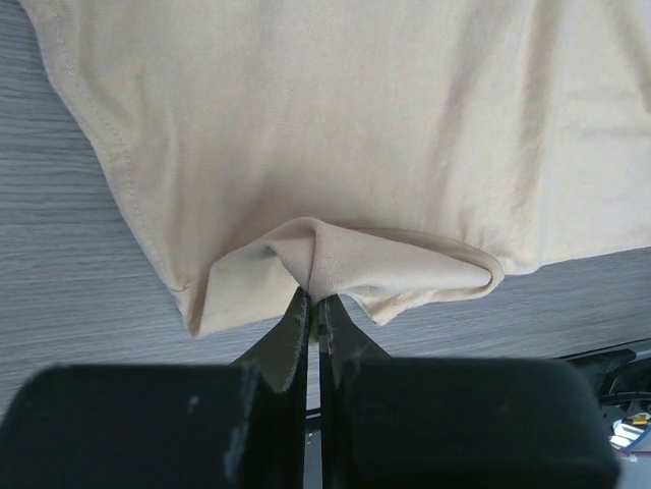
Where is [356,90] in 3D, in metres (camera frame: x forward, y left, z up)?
(0.196, -0.015, 0.077)

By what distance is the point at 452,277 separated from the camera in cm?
20.6

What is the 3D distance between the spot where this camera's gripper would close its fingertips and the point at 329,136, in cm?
8.9

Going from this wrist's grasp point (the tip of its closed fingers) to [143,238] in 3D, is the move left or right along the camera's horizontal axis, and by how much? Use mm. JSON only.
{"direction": "left", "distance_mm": 81}

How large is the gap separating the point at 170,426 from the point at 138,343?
7.62 inches

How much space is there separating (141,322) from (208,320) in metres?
0.032

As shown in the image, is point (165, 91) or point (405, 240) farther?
point (405, 240)

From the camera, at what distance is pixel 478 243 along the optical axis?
268 mm

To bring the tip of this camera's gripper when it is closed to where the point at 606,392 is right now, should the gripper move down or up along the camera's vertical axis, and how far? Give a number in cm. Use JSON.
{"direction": "down", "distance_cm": 13.1}

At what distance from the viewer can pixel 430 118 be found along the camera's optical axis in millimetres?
218

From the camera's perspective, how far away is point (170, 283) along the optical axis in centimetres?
19.3

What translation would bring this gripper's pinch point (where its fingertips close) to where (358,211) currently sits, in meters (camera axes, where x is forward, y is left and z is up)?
(0.073, -0.021, 0.038)

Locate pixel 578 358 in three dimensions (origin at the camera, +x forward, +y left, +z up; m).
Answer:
(0.375, -0.239, -0.105)

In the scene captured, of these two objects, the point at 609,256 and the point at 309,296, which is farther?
the point at 609,256

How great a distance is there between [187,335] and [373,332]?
116 mm

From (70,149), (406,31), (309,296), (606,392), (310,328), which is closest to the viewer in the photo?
(310,328)

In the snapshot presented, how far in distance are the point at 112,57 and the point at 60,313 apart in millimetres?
114

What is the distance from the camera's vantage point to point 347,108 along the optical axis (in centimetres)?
19.8

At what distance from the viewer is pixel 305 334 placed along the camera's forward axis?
98 millimetres

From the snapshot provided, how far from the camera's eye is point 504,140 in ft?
0.799

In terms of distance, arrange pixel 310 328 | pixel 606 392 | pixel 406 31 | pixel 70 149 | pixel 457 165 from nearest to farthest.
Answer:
pixel 310 328, pixel 70 149, pixel 406 31, pixel 457 165, pixel 606 392

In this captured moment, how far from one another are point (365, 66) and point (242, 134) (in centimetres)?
6.9

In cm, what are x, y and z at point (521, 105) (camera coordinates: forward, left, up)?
(23.9, -11.7, 8.5)

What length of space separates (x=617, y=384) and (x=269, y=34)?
0.461m

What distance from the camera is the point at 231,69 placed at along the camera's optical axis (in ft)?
0.564

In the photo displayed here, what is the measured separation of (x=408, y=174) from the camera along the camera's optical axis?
0.226 m

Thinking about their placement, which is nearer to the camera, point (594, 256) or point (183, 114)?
point (183, 114)
